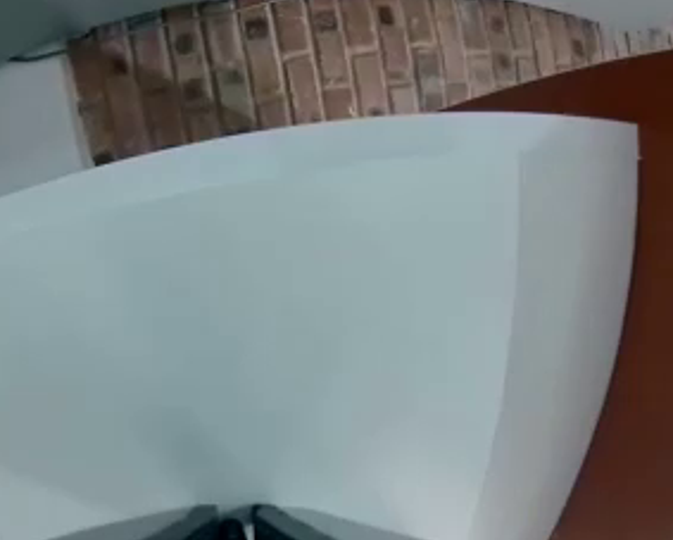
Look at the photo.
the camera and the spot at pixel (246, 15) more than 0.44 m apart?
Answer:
yes
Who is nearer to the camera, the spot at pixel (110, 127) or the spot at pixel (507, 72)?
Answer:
the spot at pixel (110, 127)
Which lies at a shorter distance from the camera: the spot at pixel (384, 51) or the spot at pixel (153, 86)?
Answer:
the spot at pixel (153, 86)
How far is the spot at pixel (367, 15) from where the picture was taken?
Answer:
0.62 m
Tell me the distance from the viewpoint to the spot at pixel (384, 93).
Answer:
0.65 m
